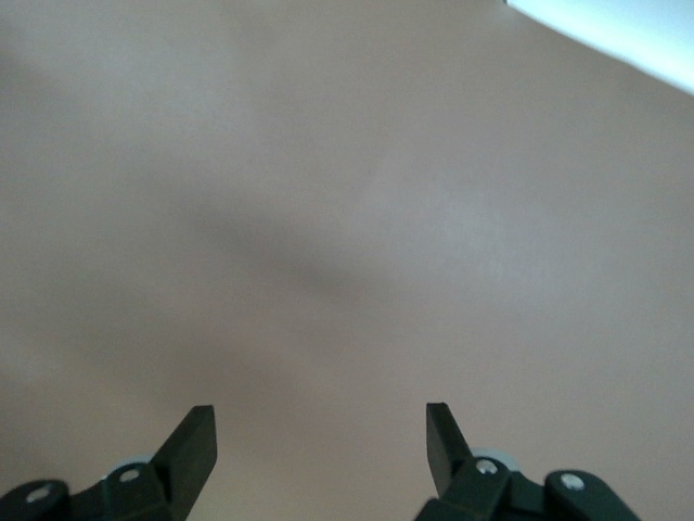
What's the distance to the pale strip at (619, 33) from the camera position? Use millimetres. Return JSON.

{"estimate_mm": 540}

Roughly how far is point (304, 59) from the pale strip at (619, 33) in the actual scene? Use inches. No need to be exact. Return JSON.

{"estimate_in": 17}

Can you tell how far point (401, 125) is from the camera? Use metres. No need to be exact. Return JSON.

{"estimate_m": 0.60}

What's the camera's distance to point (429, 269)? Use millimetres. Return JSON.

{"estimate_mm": 604}

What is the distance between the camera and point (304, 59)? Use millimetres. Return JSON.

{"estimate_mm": 613}

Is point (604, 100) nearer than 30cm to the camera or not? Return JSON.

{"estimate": false}

